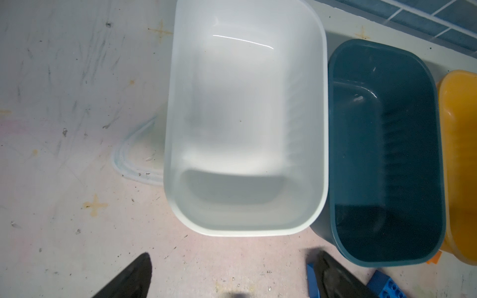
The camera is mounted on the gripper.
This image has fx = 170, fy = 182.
The sideways and vertical offset from the gripper's axis to the blue block at <381, 283> is 218 mm right and 165 mm down.
With respect to the gripper tips, the lateral displacement of the white tub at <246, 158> is 21 mm right.
